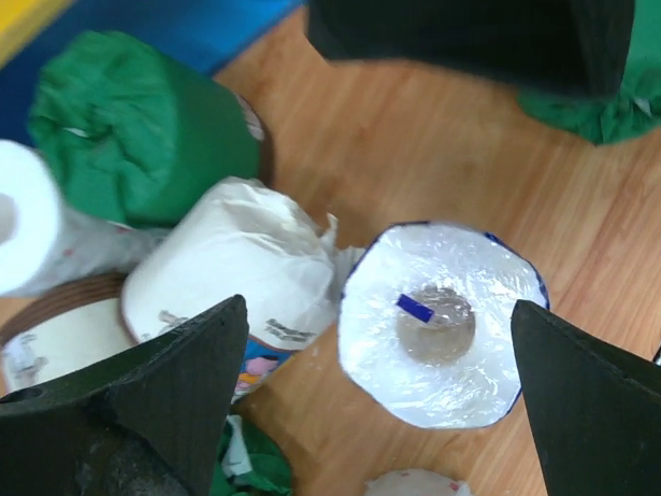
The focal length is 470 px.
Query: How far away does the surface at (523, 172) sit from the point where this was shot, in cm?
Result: I'd say 32 cm.
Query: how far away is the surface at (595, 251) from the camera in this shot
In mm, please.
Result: Estimated at 302 mm.
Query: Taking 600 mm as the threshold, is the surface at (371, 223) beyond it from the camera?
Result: No.
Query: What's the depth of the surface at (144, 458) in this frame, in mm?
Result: Around 85 mm.
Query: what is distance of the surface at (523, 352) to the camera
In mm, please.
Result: About 131 mm.
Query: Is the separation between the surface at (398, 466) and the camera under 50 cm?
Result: Yes.
